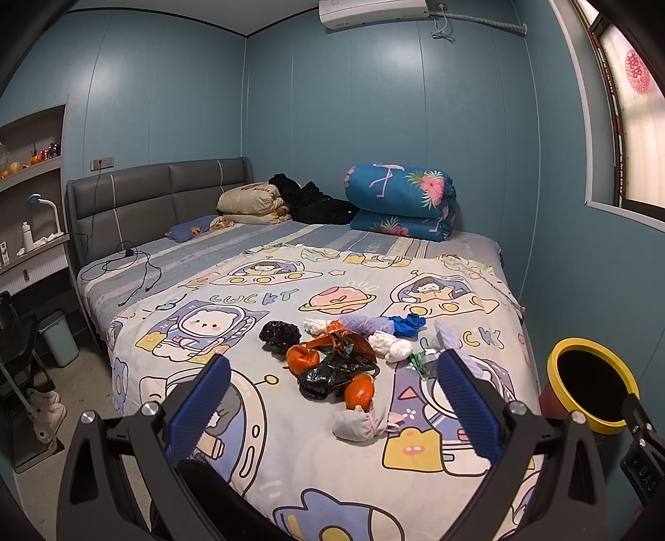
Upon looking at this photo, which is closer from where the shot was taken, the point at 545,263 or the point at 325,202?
the point at 545,263

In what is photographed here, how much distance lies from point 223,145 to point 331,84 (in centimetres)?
122.0

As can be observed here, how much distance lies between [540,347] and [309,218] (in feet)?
5.849

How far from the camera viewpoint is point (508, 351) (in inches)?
18.34

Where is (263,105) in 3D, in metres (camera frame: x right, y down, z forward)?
(-0.694, -1.770, 2.046)

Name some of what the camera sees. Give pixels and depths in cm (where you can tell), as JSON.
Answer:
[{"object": "blue glove", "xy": [410, 323], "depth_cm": 51.7}, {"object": "rolled flamingo quilt", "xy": [401, 199], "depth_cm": 133.0}, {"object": "black cable", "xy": [129, 253]}, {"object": "grey wad", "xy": [357, 425], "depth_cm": 27.7}, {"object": "small pale bin", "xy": [60, 337]}, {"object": "cartoon-print bedspread", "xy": [232, 300], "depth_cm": 70.3}]

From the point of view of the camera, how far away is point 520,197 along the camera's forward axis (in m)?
1.363

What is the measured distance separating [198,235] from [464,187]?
198.3 cm

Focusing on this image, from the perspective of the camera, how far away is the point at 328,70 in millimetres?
1640

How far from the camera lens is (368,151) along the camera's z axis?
1793mm

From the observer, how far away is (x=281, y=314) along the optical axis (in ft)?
2.041

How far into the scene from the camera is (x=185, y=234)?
1.630m

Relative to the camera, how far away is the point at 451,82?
126.8 centimetres

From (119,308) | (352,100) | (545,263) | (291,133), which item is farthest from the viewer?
(291,133)

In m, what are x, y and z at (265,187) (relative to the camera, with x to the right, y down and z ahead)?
(-0.541, -0.764, 1.914)

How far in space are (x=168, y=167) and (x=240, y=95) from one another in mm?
1218

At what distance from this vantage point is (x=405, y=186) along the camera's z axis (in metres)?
1.302
